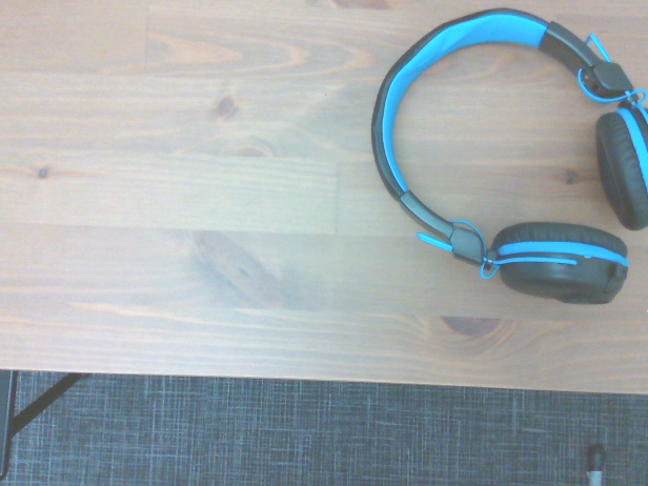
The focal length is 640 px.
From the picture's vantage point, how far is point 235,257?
380 mm

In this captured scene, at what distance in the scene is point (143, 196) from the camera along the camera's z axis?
382 millimetres

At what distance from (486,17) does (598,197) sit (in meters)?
0.124

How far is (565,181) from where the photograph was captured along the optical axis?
1.245 ft

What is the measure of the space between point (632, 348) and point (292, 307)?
199 millimetres

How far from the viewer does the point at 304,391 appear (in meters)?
1.013

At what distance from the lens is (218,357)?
14.81 inches

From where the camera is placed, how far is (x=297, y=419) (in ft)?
3.317

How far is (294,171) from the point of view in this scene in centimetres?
38.2

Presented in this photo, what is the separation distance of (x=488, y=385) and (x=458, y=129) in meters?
0.152

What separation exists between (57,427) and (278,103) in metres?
0.830

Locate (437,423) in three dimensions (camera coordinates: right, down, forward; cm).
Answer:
(17.8, 28.5, 101.1)

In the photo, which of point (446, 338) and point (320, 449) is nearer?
point (446, 338)

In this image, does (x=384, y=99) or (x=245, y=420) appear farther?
(x=245, y=420)

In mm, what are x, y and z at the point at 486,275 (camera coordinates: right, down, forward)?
(91, 18, 357)

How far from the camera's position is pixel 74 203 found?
38.2cm

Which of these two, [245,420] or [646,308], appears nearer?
[646,308]

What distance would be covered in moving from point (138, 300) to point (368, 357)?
0.460 feet

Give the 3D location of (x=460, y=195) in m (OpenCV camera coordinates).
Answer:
(0.081, -0.029, 0.380)

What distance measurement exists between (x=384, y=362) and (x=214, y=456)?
71.6 cm

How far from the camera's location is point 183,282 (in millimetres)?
379
